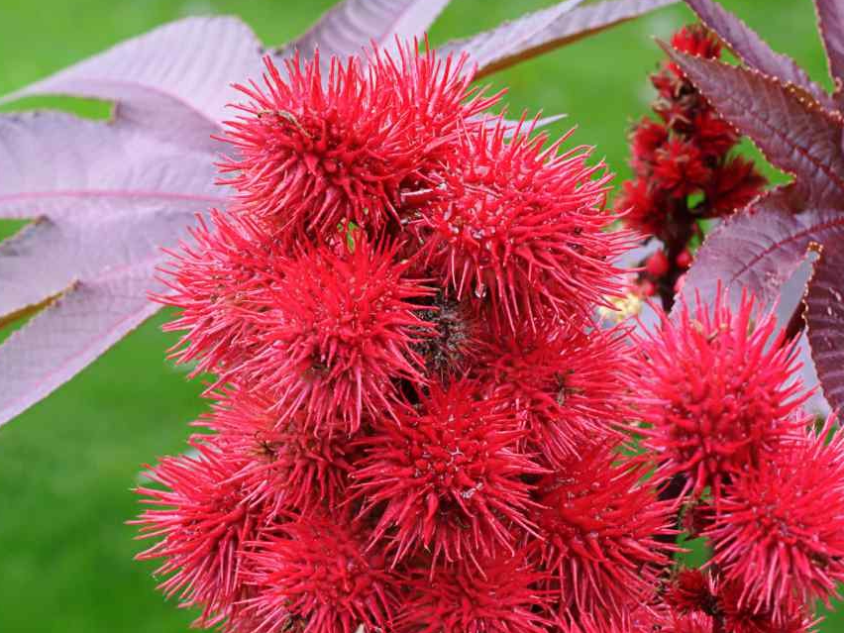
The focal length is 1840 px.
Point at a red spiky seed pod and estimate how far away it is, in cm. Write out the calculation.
Location: (521, 226)
Opposite edges: (456, 153), (590, 303)
Apparent span = sqrt((590 - 456)**2 + (303 - 153)**2) = 201 px
True span ~ 3.0 cm
Depth = focal length * true span / apparent span = 1840 * 3.0 / 201 = 27.5 cm
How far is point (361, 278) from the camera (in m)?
0.265
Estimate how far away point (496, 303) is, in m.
0.273
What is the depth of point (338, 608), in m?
0.275
